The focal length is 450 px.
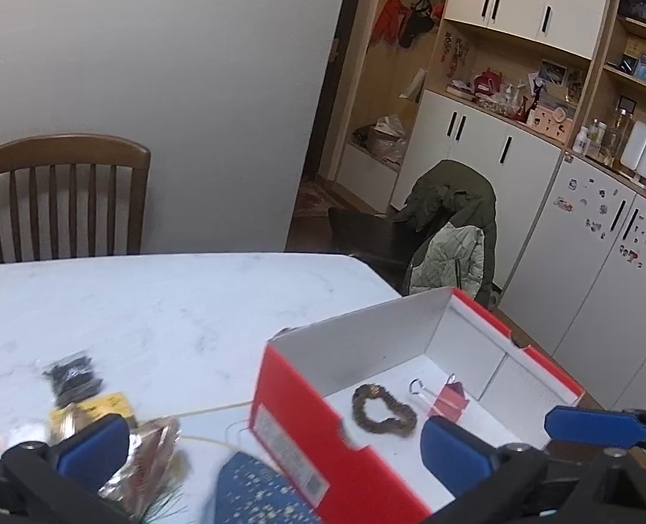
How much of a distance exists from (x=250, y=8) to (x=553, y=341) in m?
1.86

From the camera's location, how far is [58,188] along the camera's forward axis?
1.01 metres

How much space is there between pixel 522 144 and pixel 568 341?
3.131 ft

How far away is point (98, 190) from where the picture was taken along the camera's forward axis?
106.6 centimetres

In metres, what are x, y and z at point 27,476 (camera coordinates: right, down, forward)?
(-0.058, 0.041, 0.067)

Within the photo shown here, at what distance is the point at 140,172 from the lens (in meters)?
1.03

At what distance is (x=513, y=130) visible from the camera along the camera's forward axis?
2.06m

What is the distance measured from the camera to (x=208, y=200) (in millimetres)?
1357

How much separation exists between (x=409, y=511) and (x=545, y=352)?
199.8 cm

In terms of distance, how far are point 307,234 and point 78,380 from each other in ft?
7.64

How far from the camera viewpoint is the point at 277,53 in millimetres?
1219

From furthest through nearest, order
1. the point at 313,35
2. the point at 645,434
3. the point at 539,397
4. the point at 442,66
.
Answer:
the point at 442,66, the point at 313,35, the point at 539,397, the point at 645,434

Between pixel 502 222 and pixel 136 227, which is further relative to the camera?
pixel 502 222

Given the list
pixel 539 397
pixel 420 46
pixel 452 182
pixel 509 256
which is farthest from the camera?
pixel 420 46

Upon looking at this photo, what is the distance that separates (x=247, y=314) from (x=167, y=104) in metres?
0.83

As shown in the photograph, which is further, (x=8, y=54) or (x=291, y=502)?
(x=8, y=54)

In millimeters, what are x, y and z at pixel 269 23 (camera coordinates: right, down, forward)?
(-136, -687, 1156)

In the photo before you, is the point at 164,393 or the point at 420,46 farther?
the point at 420,46

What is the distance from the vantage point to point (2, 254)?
95.4 cm

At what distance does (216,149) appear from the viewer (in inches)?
50.66

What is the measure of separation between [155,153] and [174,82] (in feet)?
0.70

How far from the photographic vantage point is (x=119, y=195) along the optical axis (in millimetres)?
1096

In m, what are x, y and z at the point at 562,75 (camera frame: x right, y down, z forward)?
(1.322, -1.053, 2.077)
